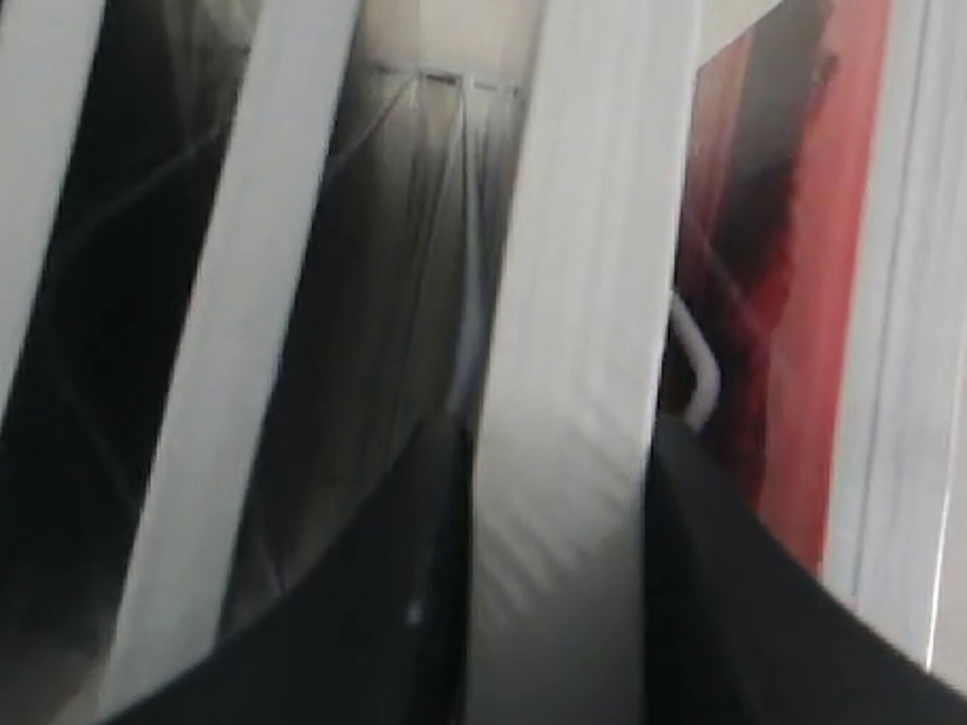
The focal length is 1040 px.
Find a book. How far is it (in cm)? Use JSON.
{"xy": [223, 378], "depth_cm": 11.7}
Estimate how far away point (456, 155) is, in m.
0.34
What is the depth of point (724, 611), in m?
0.07
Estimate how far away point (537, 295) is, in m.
0.10
